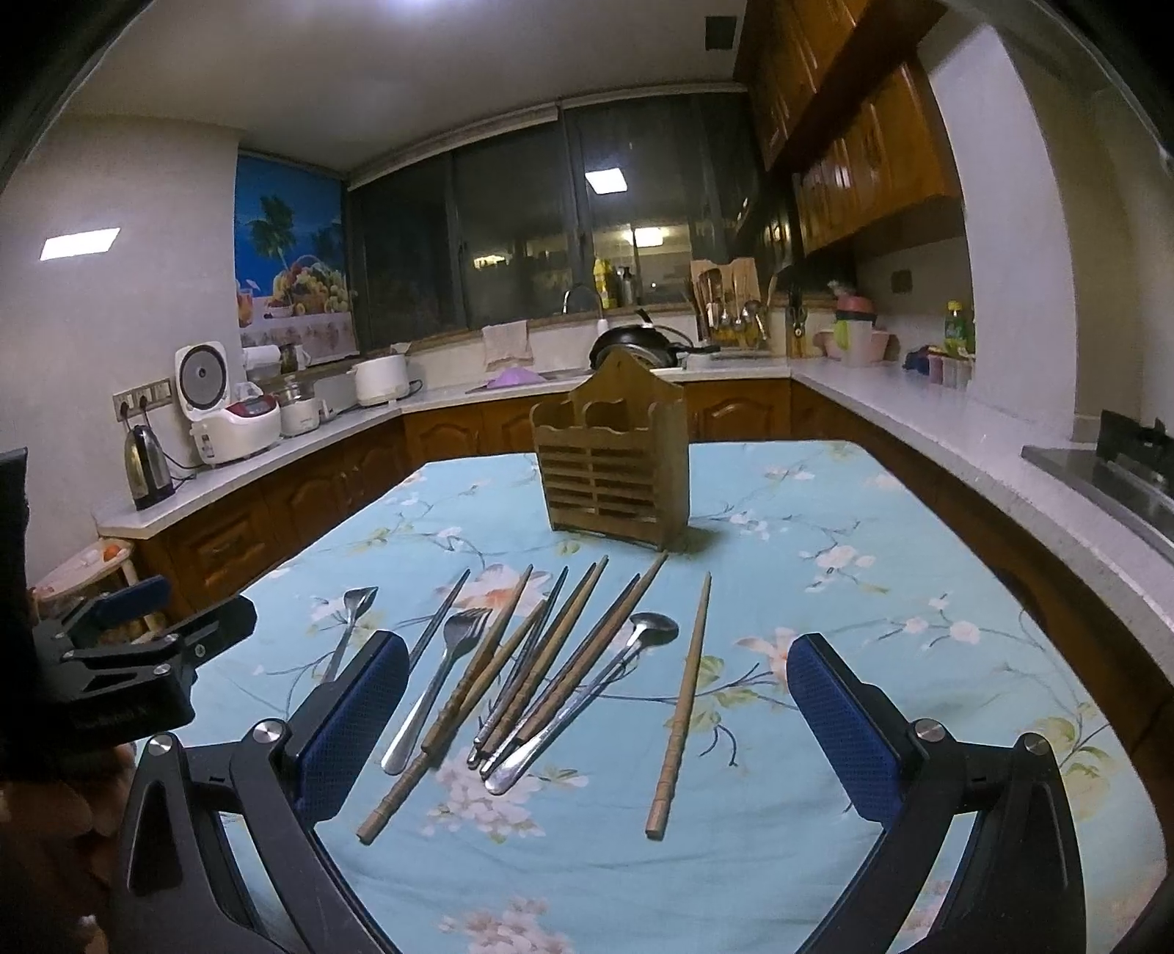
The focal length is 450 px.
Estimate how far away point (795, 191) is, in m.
1.542
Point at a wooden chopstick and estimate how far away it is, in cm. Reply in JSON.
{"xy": [491, 641], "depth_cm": 32.0}
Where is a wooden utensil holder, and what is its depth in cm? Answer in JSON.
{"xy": [613, 445], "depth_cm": 41.2}
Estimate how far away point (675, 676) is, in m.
0.265
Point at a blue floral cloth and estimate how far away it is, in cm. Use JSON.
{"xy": [808, 538], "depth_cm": 39.9}
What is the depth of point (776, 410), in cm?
137.1
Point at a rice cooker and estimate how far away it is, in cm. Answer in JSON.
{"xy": [226, 432], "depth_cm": 103.4}
